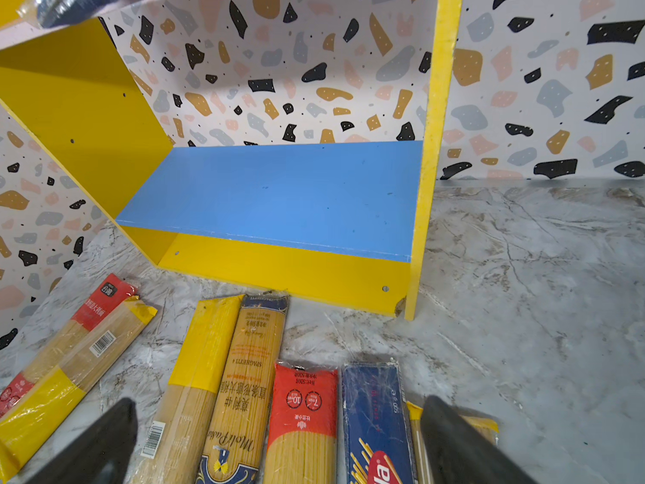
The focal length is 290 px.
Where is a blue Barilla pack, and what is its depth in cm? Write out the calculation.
Position in the image: (381, 481)
Edges: (344, 437), (409, 433)
Span in the image = √((409 - 344)² + (437 - 433)²) = 65 px
Actual span ≈ 6.9 cm
Distance from the camera = focal length · actual span / span in the image = 290 · 6.9 / 65 = 30.8 cm
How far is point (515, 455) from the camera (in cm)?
30.3
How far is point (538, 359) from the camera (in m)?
0.35
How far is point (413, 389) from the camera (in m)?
0.36
